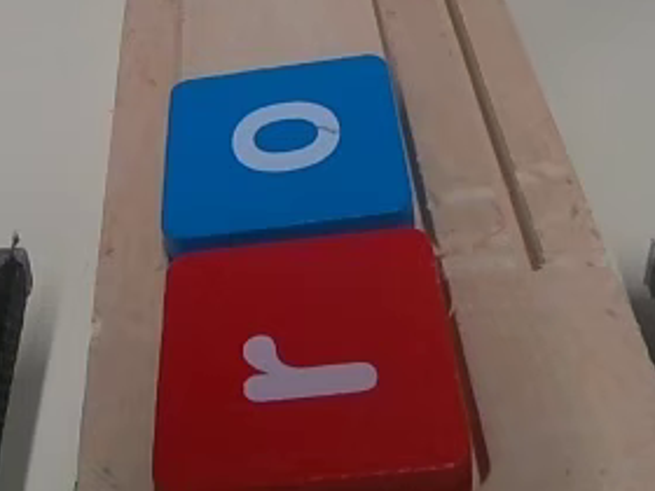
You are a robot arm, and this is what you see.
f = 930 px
Q: I need to know which is nearer the camera, the point at (x=490, y=94) or the point at (x=403, y=204).
(1) the point at (x=403, y=204)
(2) the point at (x=490, y=94)
A: 1
Q: I need to know which is nearer the camera, the point at (x=15, y=379) or the point at (x=293, y=457).
(1) the point at (x=15, y=379)
(2) the point at (x=293, y=457)
A: 2
Q: I need to know which is nearer the camera, the point at (x=635, y=153) or the point at (x=361, y=314).
(1) the point at (x=635, y=153)
(2) the point at (x=361, y=314)
A: 2
Q: Measure the straight-line distance from the point at (x=499, y=429) to the point at (x=403, y=204). Answer in centimetres.
A: 2.5 cm
Q: the camera and the point at (x=499, y=429) less than 22 cm apart?
(1) Yes
(2) No
A: 1
Q: Could you tell me how far apart the point at (x=635, y=153) and the point at (x=490, y=94) really are?
(1) 4.6 cm
(2) 2.1 cm
A: 2
Q: Please determine how far apart the point at (x=293, y=457) and the point at (x=361, y=314) are.
(1) 3.0 cm
(2) 1.7 cm
(3) 5.6 cm
A: 2
